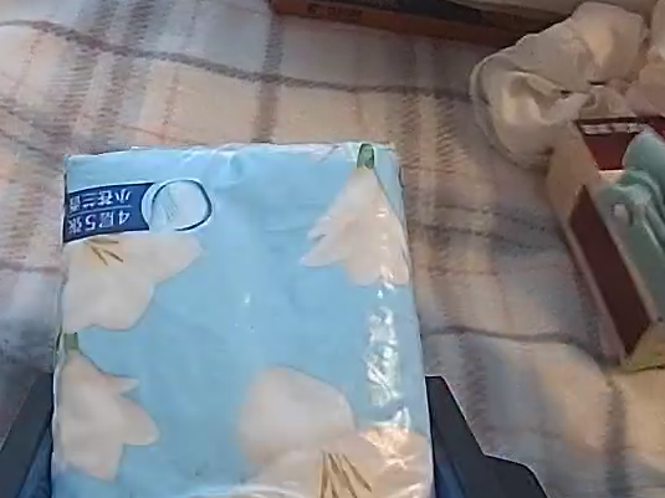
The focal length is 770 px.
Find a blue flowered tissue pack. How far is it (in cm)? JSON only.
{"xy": [243, 451], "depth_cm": 9.3}
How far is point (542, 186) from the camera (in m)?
0.233
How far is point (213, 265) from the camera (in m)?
0.106
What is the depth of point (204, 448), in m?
0.094
